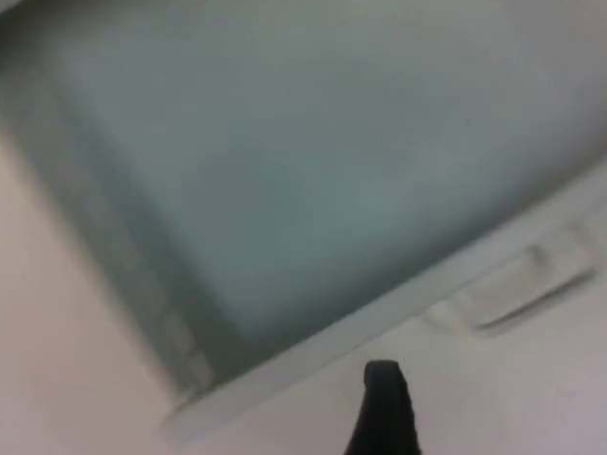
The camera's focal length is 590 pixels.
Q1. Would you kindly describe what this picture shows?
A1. A close, tilted view looks into what appears to be an empty, pale open drawer with a handle-like recess at its front, and a dark gripper tip shows at the bottom edge.

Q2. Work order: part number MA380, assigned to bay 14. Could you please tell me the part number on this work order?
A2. Part number MA380

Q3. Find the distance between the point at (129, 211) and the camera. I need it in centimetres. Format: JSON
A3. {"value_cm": 31.8}

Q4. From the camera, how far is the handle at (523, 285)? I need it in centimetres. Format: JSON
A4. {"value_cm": 28.3}

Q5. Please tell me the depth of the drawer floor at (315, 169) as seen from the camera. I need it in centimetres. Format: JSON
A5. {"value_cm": 30.8}

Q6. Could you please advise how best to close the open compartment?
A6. Push its front gently and evenly.

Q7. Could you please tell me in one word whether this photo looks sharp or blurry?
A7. Blurry

